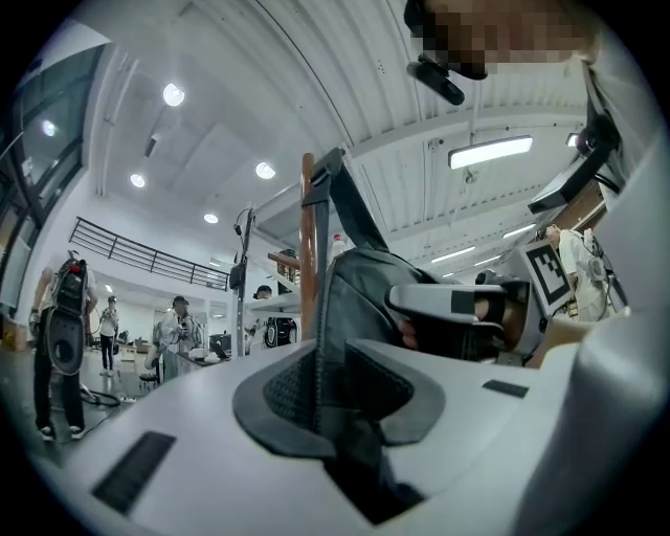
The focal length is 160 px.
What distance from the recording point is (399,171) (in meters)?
1.586

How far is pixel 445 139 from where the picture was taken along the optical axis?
1.176 m

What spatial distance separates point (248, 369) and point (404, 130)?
68.59 inches

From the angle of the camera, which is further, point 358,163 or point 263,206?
point 358,163

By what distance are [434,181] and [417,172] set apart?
0.373 metres

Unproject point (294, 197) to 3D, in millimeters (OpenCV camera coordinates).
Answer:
(-172, -300, 638)

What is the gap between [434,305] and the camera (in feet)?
0.367

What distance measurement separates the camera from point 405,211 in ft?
7.601

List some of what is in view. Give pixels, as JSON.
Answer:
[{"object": "wooden coat rack pole", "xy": [308, 251]}]

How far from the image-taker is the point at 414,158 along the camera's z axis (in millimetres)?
1425

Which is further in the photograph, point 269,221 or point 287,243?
point 287,243

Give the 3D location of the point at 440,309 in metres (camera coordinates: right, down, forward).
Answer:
(0.083, 0.034, 0.109)

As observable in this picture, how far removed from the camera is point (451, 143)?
121.0cm

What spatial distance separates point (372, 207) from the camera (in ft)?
7.057

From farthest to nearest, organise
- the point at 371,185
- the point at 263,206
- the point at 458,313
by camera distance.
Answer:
the point at 371,185 → the point at 263,206 → the point at 458,313

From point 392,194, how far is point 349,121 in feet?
3.690

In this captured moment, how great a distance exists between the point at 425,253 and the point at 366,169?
9.952 ft

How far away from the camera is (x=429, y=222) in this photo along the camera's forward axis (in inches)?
100.52
